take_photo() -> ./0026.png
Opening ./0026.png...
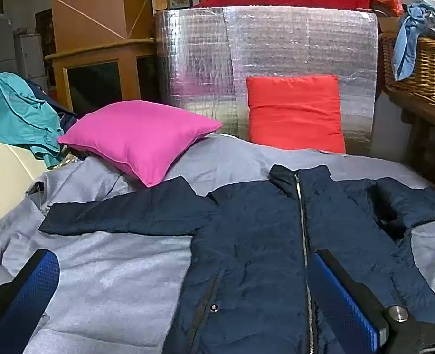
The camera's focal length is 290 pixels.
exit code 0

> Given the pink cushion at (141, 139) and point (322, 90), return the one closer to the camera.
the pink cushion at (141, 139)
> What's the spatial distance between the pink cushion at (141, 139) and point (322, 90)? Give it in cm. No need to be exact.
80cm
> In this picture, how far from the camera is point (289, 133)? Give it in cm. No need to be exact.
111cm
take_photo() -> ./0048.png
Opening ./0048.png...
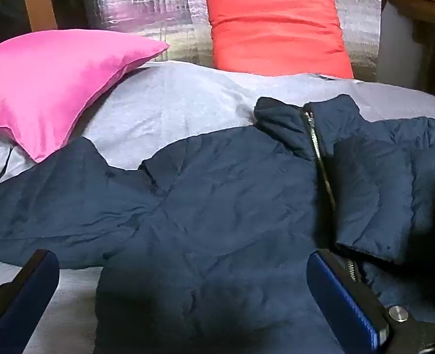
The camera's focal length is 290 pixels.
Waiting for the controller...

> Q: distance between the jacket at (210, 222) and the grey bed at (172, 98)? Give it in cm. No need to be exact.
32cm
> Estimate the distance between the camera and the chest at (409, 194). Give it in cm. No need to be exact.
23cm
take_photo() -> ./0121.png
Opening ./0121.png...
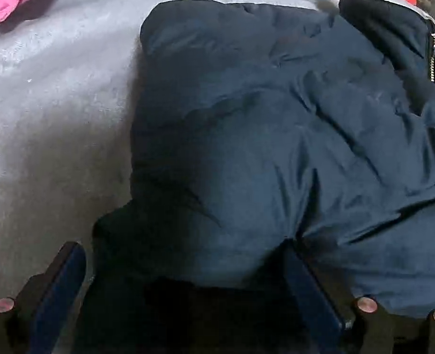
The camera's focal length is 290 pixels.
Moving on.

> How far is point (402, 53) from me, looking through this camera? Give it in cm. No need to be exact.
20cm
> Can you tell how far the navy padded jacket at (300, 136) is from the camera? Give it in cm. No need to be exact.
11cm
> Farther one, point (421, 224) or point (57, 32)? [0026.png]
point (57, 32)
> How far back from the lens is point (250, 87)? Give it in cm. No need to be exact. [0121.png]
11cm
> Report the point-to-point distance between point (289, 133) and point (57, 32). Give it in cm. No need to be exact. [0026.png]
109cm
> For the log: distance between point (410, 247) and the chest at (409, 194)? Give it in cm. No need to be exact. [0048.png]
5cm
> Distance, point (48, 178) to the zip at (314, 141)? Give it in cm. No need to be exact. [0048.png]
34cm
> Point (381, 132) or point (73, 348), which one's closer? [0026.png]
point (73, 348)
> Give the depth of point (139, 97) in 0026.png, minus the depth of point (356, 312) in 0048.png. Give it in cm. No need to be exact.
110cm
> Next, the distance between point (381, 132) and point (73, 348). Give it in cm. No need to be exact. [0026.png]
142cm
